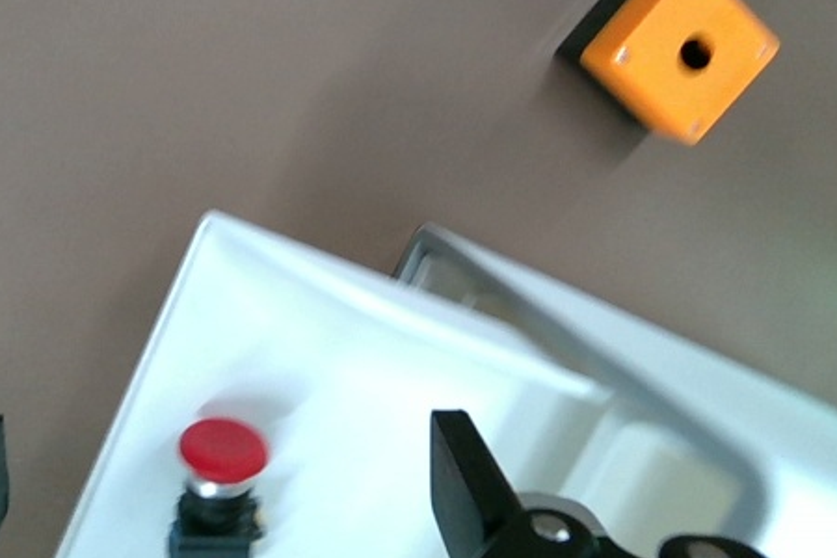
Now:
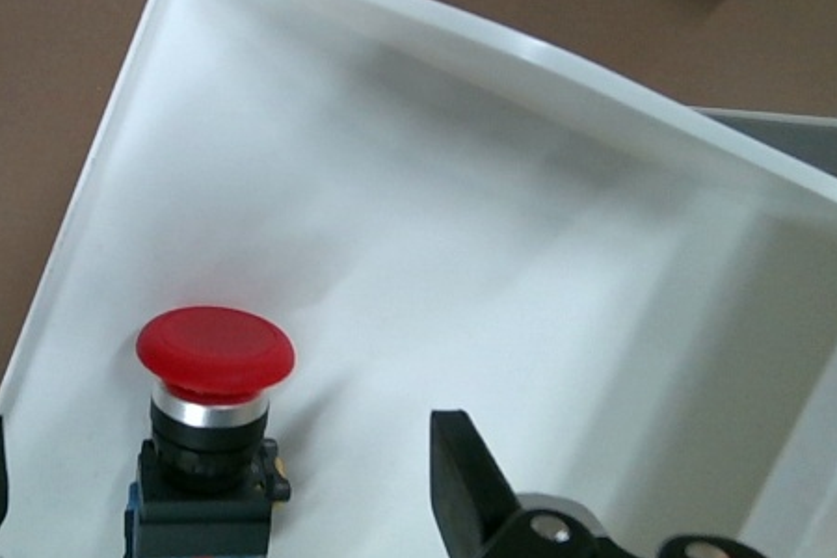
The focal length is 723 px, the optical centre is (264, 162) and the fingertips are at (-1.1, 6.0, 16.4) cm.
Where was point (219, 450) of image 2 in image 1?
[223, 509]
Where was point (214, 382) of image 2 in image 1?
[222, 471]
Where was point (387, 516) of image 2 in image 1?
[325, 543]
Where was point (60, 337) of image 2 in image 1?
[132, 433]
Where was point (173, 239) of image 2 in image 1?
[202, 378]
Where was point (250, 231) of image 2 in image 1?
[247, 375]
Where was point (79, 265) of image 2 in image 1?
[145, 389]
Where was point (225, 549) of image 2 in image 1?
out of view
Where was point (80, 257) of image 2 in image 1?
[146, 386]
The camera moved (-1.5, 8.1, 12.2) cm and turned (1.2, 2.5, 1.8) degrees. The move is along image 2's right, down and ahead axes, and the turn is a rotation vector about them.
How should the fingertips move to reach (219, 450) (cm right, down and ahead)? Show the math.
Match in image 1: (223, 509)
Lens distortion: small
With the camera's turn undone = (223, 509) rotated by (-1.2, -2.5, -1.8) degrees = (202, 531)
Shift in y = 531 − 450 = 81 px
Pixels from centre = 531 − 162 = 369 px
Depth = (focal length × move down − pixels from centre × move ahead) ÷ shift = (723 × 8.1 − 369 × 12.2) ÷ 81 = (5856.3 − 4501.8) ÷ 81 = 1354.5 ÷ 81 = 16.7 cm
Right of the camera = (x − centre x) × depth ÷ focal length = (219 − 264) × 16.7 ÷ 723 = -1.0 cm
Down from the camera = (y − centre y) × depth ÷ focal length = (450 − 162) × 16.7 ÷ 723 = 6.7 cm
From the fingertips = (right, down, depth) − fingertips = (-1.0, 6.7, 16.7) − (-1.1, 6.0, 16.4) = (0.1, 0.7, 0.3) cm
Between the fingers? yes
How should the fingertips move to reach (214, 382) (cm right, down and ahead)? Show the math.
Match in image 1: (222, 471)
Lens distortion: small
With the camera's turn undone = (222, 471) rotated by (-1.2, -2.5, -1.8) degrees = (200, 492)
Shift in y = 492 − 382 = 110 px
Pixels from centre = 492 − 162 = 330 px
Depth = (focal length × move down − pixels from centre × move ahead) ÷ shift = (723 × 8.1 − 330 × 12.2) ÷ 110 = (5856.3 − 4026) ÷ 110 = 1830.3 ÷ 110 = 16.6 cm
Right of the camera = (x − centre x) × depth ÷ focal length = (214 − 264) × 16.6 ÷ 723 = -1.1 cm
Down from the camera = (y − centre y) × depth ÷ focal length = (382 − 162) × 16.6 ÷ 723 = 5.1 cm
From the fingertips = (right, down, depth) − fingertips = (-1.1, 5.1, 16.6) − (-1.1, 6.0, 16.4) = (0.0, -0.9, 0.2) cm
Between the fingers? yes
